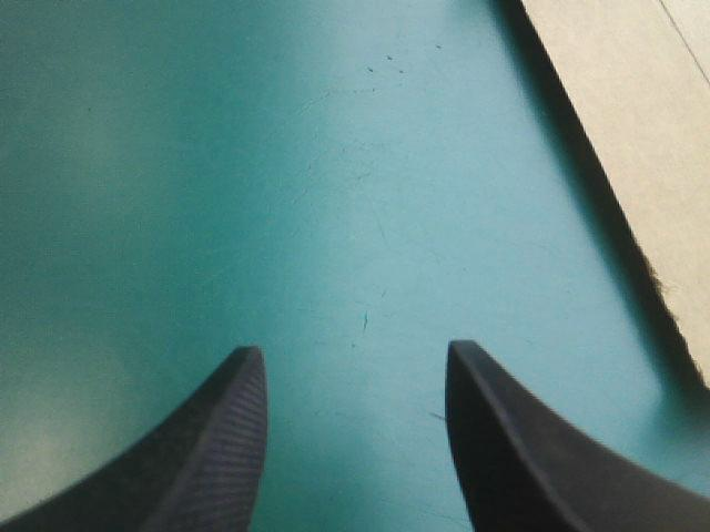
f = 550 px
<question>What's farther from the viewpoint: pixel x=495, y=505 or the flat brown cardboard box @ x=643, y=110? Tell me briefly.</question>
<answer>the flat brown cardboard box @ x=643, y=110</answer>
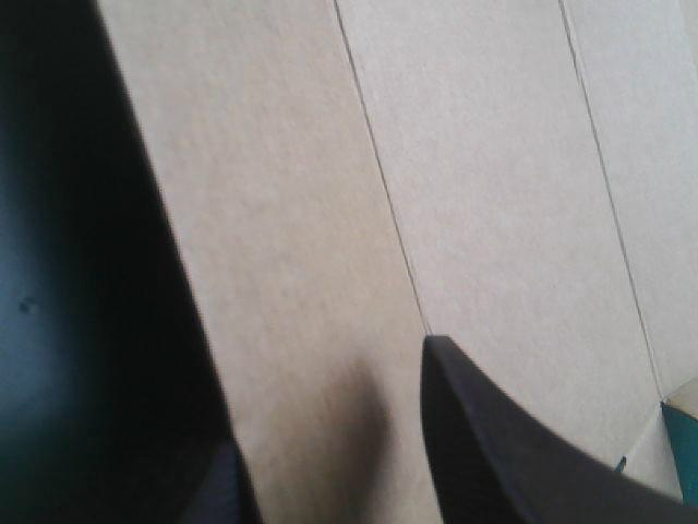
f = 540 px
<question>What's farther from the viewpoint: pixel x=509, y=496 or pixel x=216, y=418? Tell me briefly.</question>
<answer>pixel x=216, y=418</answer>
